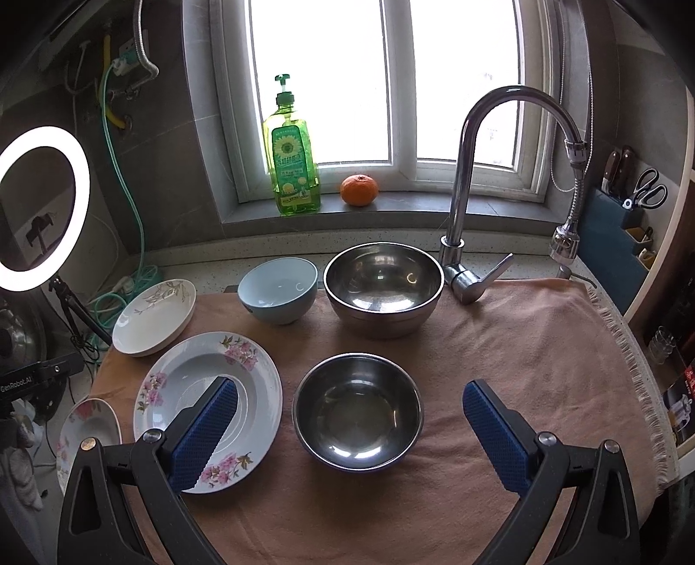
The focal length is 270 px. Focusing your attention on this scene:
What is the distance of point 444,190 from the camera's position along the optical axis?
21.94 inches

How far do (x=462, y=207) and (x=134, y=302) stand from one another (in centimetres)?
57.3

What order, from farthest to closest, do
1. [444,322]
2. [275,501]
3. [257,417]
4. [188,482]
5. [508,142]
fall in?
[508,142]
[444,322]
[257,417]
[275,501]
[188,482]

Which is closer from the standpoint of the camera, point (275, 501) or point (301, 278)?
point (275, 501)

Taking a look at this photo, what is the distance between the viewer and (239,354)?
0.970 feet

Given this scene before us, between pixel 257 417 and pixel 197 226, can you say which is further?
pixel 197 226

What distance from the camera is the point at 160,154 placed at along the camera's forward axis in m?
0.393

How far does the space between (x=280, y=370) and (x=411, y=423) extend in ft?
0.538

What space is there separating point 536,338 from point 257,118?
0.668 m

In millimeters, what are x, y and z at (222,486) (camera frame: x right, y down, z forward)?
(-115, 169, 183)

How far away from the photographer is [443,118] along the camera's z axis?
494mm

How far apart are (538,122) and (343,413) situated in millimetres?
760

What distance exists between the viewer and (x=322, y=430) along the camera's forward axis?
0.750 feet

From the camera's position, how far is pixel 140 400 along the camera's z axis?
24.3cm

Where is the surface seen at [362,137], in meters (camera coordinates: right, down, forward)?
(0.032, -0.370, 0.527)

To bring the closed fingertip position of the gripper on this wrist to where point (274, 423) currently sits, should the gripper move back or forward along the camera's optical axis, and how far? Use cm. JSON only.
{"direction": "forward", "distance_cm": 10.2}

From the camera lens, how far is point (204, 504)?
18.4cm

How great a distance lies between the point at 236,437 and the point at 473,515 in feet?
0.806

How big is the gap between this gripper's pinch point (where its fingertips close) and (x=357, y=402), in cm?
13.6

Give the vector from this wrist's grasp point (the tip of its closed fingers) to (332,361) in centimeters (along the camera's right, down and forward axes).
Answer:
(-1.6, 1.9, 11.3)

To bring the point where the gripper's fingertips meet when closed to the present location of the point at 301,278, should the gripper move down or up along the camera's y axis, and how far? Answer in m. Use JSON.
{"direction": "up", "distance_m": 0.068}

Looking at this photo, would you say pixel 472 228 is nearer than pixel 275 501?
No

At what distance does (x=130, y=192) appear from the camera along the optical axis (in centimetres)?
44.2

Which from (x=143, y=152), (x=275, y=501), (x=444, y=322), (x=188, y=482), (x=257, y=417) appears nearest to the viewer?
(x=188, y=482)

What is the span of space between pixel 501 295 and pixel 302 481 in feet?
1.210

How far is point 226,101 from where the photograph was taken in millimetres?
422

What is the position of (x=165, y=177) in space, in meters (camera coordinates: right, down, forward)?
(-0.391, -0.264, 0.431)
